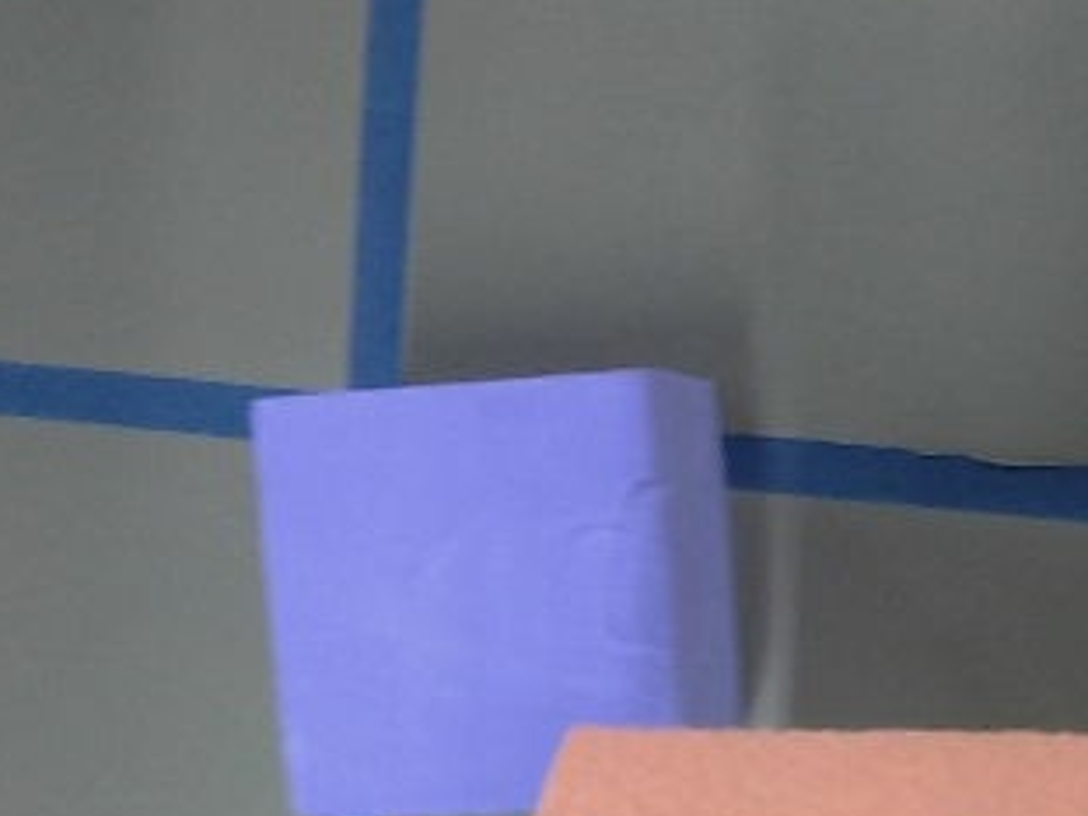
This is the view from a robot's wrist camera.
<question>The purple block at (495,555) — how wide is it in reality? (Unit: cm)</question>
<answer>6.6 cm</answer>
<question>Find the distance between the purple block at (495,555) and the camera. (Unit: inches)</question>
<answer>8.9 in.</answer>
